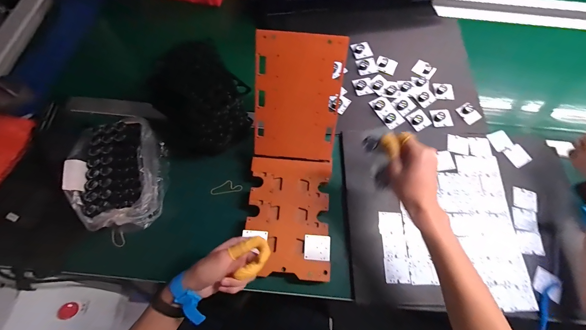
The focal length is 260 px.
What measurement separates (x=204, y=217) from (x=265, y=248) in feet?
0.896

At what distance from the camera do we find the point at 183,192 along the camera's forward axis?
1.842ft

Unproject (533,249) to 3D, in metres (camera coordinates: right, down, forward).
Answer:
(0.485, 0.169, 0.521)

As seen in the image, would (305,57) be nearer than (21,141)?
Yes

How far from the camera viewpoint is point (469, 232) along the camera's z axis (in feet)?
1.760

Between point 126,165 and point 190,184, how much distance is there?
126 mm

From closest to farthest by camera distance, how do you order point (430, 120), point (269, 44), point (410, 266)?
1. point (269, 44)
2. point (410, 266)
3. point (430, 120)

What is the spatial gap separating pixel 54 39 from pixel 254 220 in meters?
0.787

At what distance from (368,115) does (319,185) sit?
22.4cm

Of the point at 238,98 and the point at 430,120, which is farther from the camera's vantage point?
the point at 430,120

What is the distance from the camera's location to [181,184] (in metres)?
0.551

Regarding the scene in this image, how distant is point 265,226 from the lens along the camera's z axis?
1.639ft

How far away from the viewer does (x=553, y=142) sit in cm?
61.2

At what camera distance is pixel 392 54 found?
72.5cm

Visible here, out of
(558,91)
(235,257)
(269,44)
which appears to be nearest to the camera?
(235,257)

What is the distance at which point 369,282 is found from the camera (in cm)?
49.2

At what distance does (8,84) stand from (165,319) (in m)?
0.657

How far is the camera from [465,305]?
13.77 inches

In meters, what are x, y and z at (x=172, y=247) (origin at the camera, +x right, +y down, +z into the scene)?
(-0.273, 0.185, 0.584)

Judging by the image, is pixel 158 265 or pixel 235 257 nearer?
pixel 235 257

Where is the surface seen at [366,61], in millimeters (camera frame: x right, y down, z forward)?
(190, -266, 666)

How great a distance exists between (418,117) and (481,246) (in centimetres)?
30.5

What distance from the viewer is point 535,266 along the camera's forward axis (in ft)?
1.671
